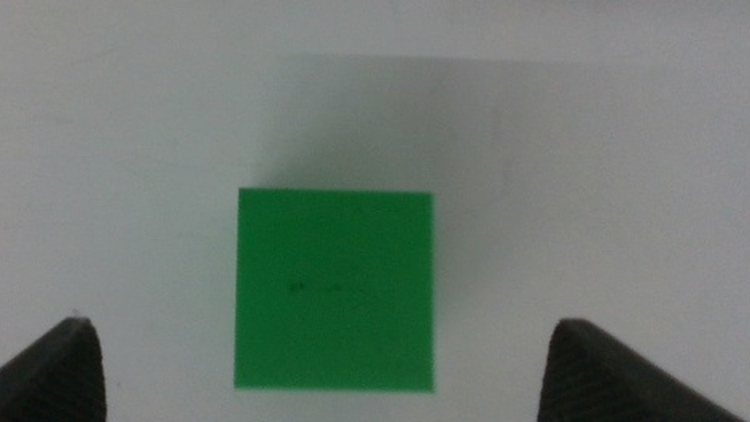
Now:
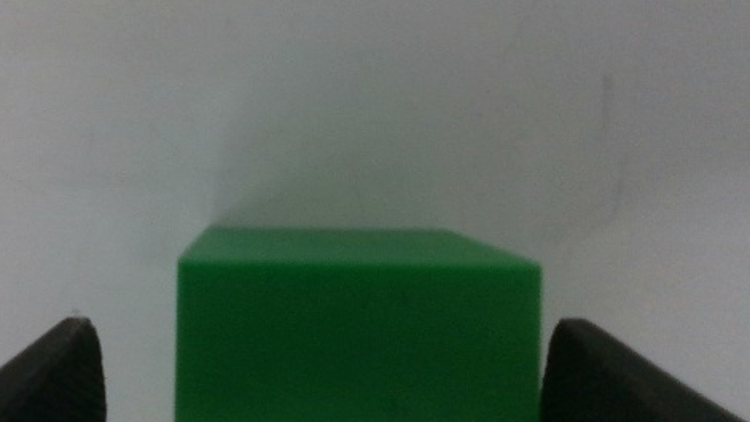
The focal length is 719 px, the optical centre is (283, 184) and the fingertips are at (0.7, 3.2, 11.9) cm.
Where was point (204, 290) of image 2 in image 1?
[253, 202]
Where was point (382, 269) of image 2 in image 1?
[351, 197]
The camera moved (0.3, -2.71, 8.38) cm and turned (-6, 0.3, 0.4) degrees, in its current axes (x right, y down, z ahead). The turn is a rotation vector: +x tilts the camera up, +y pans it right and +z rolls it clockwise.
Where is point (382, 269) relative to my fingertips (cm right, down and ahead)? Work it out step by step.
Match in image 1: (351, 197)
Lens distortion: small
Corrected for the turn = (351, 197) rotated by (6, -0.3, -0.4) degrees = (347, 121)
Shift in y = 121 − 269 = -148 px
Pixels from centre = 121 − 184 = -63 px
Depth = (focal length × move down − pixels from centre × move ahead) ÷ shift = (719 × (-2.71) − (-63) × 8.38) ÷ (-148) = (-1948.49 − (-527.94)) ÷ (-148) = -1420.55 ÷ (-148) = 9.6 cm
Right of the camera = (x − centre x) × depth ÷ focal length = (382 − 283) × 9.6 ÷ 719 = 1.3 cm
Down from the camera = (y − centre y) × depth ÷ focal length = (269 − 184) × 9.6 ÷ 719 = 1.1 cm
Offset = (right, down, depth) − fingertips = (1.3, 1.1, 9.6) − (0.7, 3.2, 11.9) = (0.6, -2.1, -2.3) cm
Between the fingers? no
